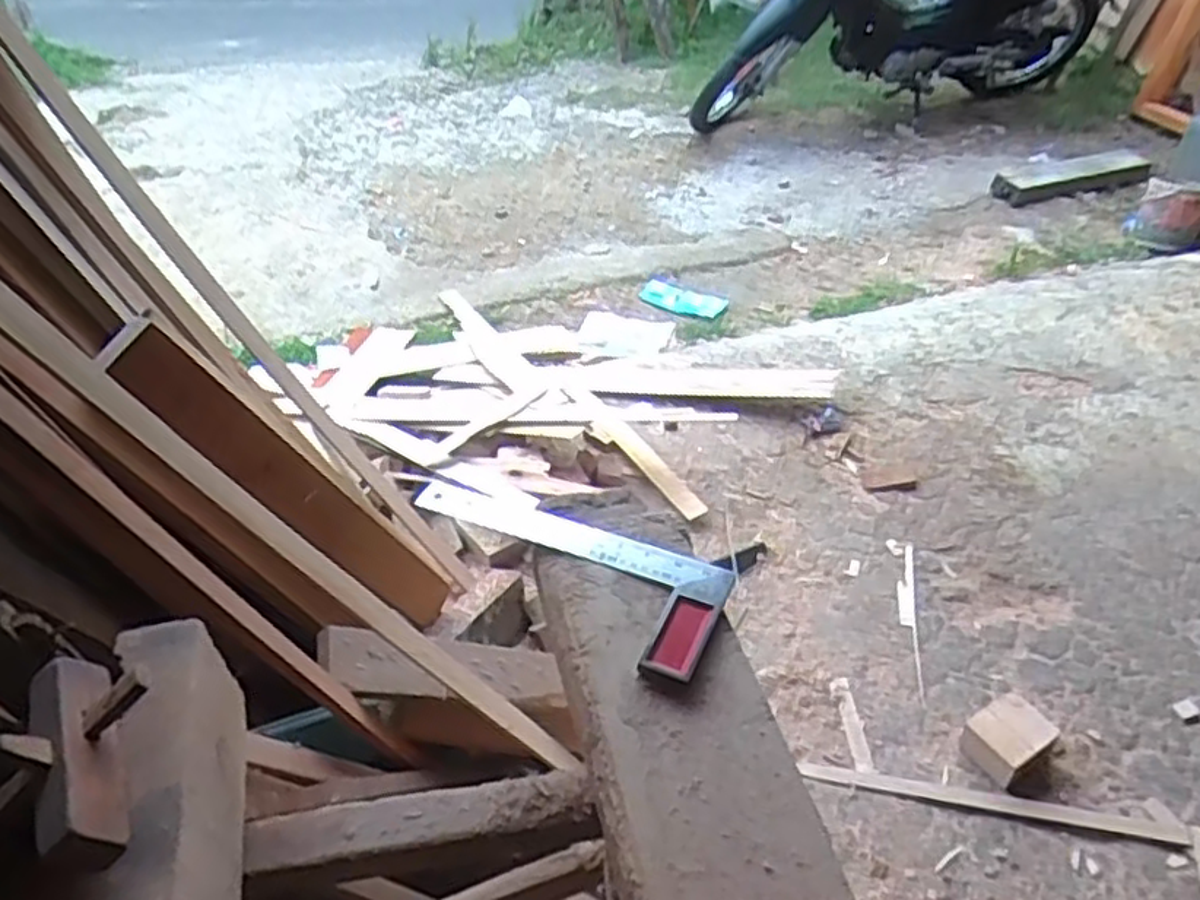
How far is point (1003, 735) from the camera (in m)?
1.35
